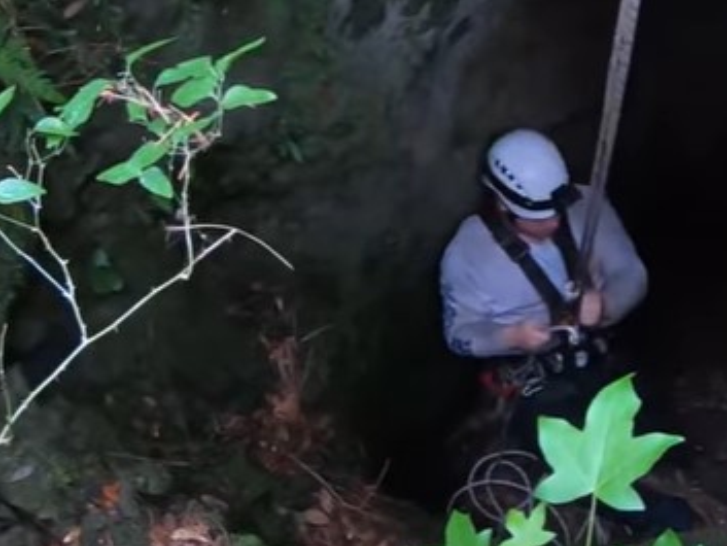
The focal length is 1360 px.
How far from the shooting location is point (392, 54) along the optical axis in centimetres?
455

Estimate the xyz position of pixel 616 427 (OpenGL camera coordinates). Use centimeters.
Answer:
(30, -18, -161)

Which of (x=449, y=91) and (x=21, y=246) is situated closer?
(x=21, y=246)

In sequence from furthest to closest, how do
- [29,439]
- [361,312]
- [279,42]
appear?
[361,312]
[279,42]
[29,439]

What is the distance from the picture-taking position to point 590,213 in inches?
178

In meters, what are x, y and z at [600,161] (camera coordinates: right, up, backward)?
(0.71, 0.33, -4.02)

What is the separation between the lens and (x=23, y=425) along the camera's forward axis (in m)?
3.55

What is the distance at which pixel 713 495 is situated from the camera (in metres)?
5.65

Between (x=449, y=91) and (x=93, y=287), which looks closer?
(x=93, y=287)

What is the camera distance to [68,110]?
2253mm

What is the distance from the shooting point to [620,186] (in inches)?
239

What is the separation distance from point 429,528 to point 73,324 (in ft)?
4.89

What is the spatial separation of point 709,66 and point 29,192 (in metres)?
4.25

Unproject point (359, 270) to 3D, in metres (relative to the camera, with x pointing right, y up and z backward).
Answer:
(-0.01, 0.01, -4.97)

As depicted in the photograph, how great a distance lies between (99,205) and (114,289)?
0.25m

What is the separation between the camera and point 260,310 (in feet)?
15.2

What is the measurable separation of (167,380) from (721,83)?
2.99 metres

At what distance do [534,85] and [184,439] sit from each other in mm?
2060

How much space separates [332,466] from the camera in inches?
186

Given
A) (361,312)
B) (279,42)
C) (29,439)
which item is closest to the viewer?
(29,439)

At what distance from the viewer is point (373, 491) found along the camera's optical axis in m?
4.75

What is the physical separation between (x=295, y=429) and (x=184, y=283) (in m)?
0.74
